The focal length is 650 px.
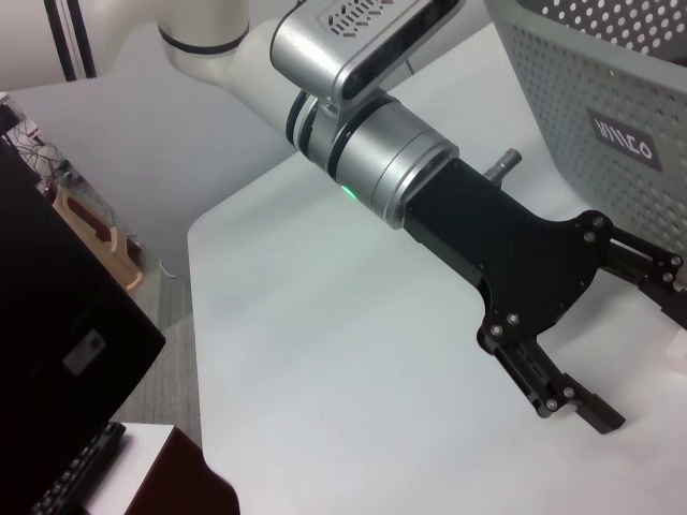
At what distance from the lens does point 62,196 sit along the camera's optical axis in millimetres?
2468

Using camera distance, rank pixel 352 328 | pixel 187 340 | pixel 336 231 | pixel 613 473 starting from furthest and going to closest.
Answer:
1. pixel 187 340
2. pixel 336 231
3. pixel 352 328
4. pixel 613 473

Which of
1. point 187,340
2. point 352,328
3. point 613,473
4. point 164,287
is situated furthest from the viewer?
point 164,287

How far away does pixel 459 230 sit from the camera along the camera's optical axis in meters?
0.325

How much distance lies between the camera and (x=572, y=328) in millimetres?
383

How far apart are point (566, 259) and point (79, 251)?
593 mm

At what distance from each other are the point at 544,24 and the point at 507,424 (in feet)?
0.691

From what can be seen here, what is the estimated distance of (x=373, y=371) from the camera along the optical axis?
444 mm

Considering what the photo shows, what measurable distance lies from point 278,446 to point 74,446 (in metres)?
0.470

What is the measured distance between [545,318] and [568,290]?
0.057 feet

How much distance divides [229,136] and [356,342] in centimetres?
40.9

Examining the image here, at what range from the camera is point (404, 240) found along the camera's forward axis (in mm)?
533

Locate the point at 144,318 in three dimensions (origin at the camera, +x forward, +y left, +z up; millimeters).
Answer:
(839, 265, -73)

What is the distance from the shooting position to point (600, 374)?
0.352 metres

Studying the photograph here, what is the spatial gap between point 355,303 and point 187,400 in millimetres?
1483

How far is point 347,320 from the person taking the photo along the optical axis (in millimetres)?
499

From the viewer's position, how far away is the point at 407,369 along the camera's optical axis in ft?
1.409

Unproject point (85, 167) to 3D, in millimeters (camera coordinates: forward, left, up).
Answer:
(778, 314, 111)

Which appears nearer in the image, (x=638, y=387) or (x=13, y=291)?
(x=638, y=387)

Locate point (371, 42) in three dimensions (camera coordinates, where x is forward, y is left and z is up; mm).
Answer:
(297, -10, 100)

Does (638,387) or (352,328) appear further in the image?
(352,328)

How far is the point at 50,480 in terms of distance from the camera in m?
0.790

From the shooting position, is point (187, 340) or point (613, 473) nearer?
point (613, 473)
